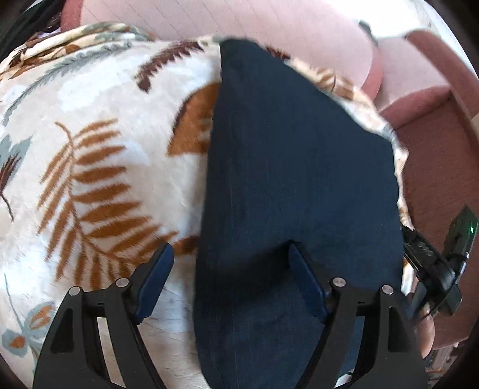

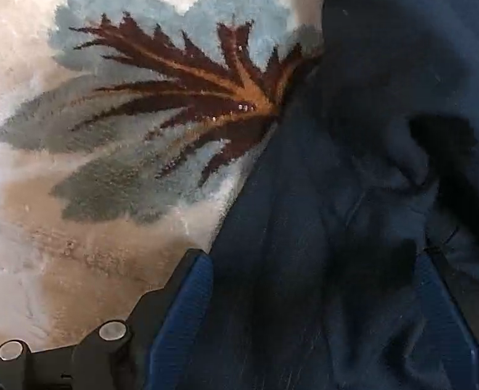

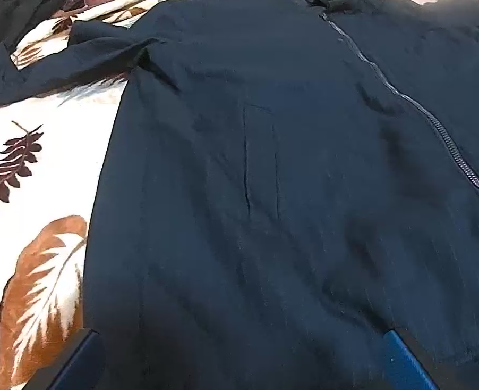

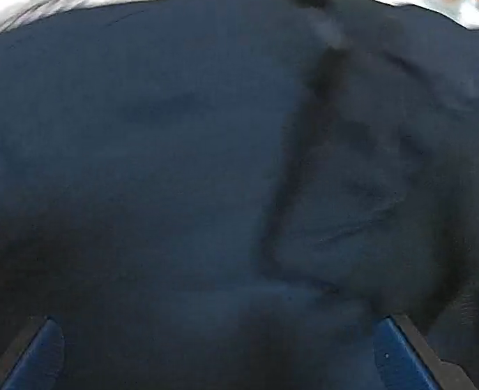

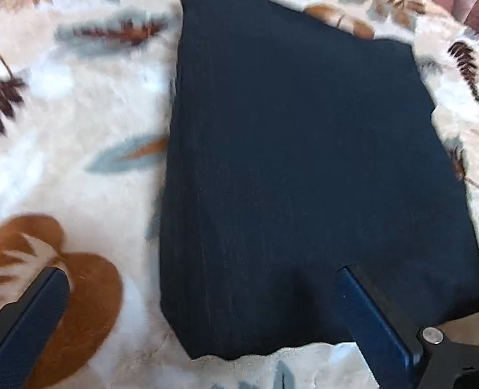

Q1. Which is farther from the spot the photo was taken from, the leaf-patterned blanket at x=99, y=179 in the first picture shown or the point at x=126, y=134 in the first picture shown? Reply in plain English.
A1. The point at x=126, y=134 in the first picture shown, it's more distant.

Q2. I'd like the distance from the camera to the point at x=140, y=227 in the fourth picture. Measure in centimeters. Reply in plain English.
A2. 17.6 cm, roughly.

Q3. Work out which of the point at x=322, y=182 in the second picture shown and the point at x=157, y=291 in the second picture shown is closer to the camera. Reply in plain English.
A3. Pretty sure it's the point at x=157, y=291 in the second picture shown.

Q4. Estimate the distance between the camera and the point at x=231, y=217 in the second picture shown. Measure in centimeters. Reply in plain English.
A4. The depth is 12.0 cm.

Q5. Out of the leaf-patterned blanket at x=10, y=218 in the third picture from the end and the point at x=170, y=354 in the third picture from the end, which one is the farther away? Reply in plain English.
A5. The leaf-patterned blanket at x=10, y=218 in the third picture from the end, I'd say.

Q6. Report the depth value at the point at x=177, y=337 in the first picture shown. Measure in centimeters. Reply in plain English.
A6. Roughly 10.9 cm.

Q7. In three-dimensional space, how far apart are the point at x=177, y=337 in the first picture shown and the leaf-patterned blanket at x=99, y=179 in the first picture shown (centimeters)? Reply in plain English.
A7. Roughly 14.4 cm in a straight line.

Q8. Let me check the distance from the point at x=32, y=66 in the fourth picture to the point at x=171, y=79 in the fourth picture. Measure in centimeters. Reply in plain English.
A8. Approximately 7.4 cm.

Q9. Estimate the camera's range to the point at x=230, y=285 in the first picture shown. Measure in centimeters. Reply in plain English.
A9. Its depth is about 11.7 cm.

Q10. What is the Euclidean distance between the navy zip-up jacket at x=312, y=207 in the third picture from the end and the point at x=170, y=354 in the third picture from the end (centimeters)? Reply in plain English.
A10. That's roughly 12.4 cm.

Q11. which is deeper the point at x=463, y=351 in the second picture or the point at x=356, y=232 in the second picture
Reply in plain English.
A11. The point at x=356, y=232 in the second picture is more distant.

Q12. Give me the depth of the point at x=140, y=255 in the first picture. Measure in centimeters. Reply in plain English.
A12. 12.1 cm or so.

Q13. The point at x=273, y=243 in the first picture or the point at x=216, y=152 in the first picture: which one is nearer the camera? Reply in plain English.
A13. Looks like the point at x=273, y=243 in the first picture.

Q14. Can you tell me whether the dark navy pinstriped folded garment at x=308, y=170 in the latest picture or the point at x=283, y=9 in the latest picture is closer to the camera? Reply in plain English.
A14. The dark navy pinstriped folded garment at x=308, y=170 in the latest picture, it seems.

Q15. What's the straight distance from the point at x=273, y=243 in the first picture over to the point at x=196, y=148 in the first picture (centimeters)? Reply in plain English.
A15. It comes to 10.7 cm.

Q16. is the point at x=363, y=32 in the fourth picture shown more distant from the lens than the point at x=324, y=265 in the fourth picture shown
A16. yep

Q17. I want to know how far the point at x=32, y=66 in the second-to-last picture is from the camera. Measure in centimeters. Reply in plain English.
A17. Depth: 19.7 cm.

